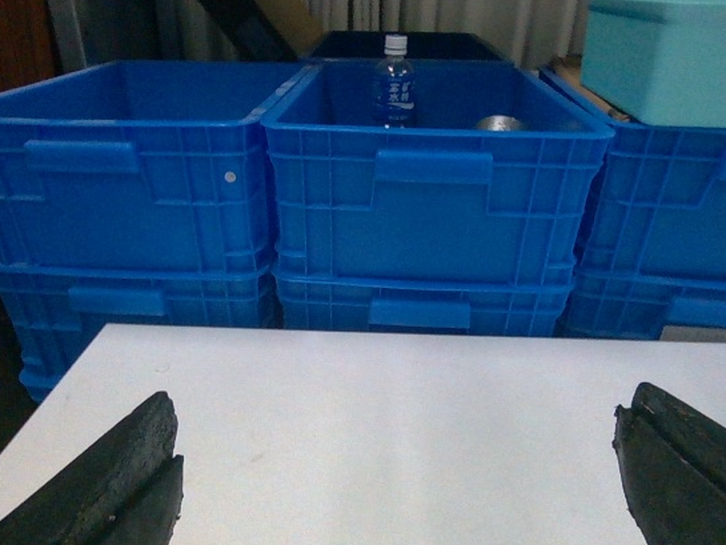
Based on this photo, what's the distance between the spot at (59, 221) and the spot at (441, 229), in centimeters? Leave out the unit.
37.9

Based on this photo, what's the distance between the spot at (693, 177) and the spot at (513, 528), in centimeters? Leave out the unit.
38.0

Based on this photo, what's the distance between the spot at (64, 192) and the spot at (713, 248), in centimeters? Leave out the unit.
65.2

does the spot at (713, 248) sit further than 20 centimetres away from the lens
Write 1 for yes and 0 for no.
1

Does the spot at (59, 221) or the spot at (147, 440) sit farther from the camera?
spot at (59, 221)

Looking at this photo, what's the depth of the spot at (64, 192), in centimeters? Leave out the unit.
51.6

